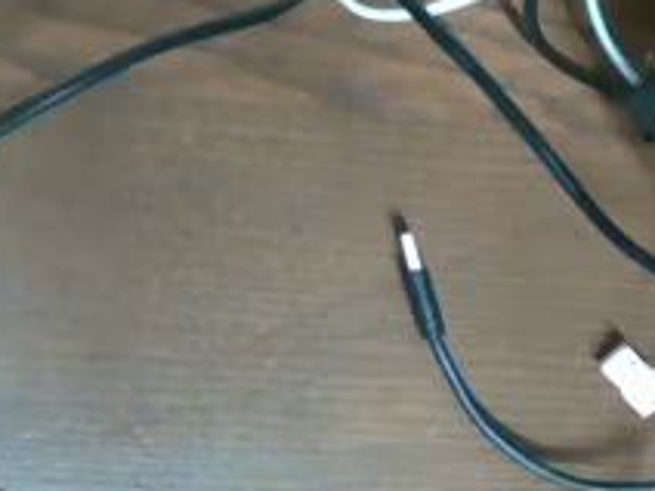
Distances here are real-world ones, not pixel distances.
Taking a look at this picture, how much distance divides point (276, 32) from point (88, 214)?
0.09 metres

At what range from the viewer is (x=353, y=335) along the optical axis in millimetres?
325

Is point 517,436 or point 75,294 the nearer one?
point 75,294

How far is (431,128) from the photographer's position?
13.34 inches

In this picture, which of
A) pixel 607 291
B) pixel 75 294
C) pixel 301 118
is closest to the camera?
pixel 75 294

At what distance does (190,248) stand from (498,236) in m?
0.10

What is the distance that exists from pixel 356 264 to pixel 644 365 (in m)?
0.11

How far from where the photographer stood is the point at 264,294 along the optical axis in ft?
1.04

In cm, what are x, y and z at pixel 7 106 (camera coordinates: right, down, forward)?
(-9.6, -4.2, 30.3)

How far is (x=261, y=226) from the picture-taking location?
32.0cm

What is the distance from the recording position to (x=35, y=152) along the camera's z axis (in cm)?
30.4

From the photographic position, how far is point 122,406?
303 millimetres

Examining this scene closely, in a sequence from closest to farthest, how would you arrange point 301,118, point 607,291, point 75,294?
point 75,294 < point 301,118 < point 607,291

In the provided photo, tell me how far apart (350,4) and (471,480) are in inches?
6.39

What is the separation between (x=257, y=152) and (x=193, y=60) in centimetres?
3.6

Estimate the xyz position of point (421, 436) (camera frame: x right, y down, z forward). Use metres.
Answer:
(0.031, 0.063, 0.328)

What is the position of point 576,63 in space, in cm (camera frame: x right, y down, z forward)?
(8.8, -6.5, 35.6)

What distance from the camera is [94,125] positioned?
0.31 meters

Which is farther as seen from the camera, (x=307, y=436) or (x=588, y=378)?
(x=588, y=378)

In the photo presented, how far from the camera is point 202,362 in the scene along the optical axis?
311mm

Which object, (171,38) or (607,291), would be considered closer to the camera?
(171,38)

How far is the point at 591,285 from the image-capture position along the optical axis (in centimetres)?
34.9

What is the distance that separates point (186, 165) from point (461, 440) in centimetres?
12.7
